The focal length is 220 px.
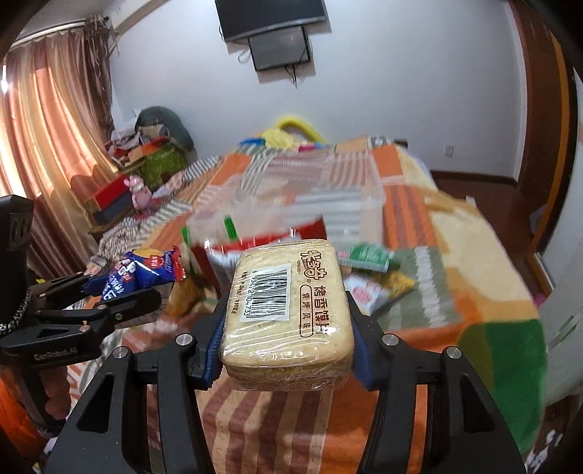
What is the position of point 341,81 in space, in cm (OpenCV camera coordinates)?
(38.5, -109.9, 121.8)

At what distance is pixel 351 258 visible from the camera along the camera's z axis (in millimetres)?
196

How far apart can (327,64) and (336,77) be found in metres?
0.115

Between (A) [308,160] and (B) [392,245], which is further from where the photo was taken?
(A) [308,160]

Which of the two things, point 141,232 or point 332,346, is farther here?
point 141,232

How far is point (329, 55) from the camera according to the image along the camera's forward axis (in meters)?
1.103

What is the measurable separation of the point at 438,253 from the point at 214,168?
2.670ft

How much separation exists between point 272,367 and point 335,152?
764 mm

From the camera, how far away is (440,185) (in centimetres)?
140.3

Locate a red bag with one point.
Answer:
(312, 230)

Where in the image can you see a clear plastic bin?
[328,193]

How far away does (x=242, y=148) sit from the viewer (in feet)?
2.781

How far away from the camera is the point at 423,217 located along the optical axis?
0.843 ft

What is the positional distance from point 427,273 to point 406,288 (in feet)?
0.122

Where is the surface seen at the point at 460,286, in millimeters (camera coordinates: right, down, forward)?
(172, 43, 168)

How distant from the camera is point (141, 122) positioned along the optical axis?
1.442 m

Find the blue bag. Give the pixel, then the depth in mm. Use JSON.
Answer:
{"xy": [142, 274], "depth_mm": 140}

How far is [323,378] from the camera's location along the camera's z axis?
0.076 meters

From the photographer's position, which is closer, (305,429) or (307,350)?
(307,350)

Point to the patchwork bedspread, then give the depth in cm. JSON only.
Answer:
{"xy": [474, 255], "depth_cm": 19.5}

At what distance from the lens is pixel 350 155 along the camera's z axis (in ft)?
2.221
